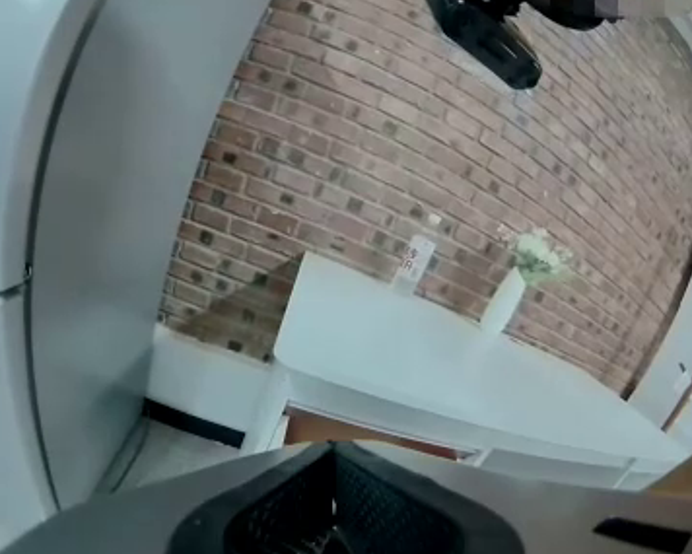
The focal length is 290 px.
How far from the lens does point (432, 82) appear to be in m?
0.732

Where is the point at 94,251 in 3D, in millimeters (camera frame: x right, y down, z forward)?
(-367, -43, 347)

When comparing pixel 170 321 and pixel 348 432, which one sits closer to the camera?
pixel 348 432

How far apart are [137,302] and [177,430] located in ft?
1.844

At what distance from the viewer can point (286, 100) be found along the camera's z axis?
2.299 ft

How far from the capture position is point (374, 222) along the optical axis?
31.88 inches

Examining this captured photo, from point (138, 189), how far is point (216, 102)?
31.6 cm

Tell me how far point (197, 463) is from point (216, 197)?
2.730 ft

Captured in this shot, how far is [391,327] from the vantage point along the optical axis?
0.465 metres

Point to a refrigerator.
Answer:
(34, 135)

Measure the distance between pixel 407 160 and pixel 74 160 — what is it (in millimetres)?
733

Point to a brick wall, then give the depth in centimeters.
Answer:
[364,135], 74.8 centimeters

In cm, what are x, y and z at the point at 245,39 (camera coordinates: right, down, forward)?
(-22.7, -56.8, 57.5)

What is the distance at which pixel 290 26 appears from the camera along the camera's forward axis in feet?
2.129

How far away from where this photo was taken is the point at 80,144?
0.246 m

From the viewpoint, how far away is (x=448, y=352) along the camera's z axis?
47.3cm

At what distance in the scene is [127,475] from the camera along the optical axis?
0.615 metres

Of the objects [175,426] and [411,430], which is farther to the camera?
[175,426]

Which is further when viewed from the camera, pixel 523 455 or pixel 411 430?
pixel 523 455
